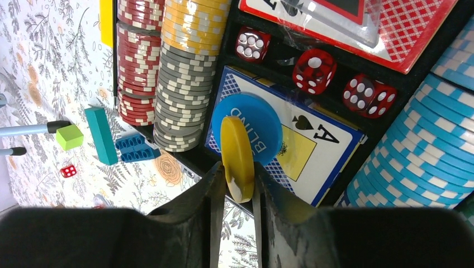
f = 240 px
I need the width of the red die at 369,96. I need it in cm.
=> Something like 2.3 cm.
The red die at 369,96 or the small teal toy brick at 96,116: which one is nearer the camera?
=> The red die is in front.
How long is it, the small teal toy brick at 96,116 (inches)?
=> My estimate is 3.1 in.
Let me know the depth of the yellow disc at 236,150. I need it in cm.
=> I'd estimate 13.0 cm.
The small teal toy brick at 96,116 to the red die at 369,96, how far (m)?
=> It's about 0.299 m.
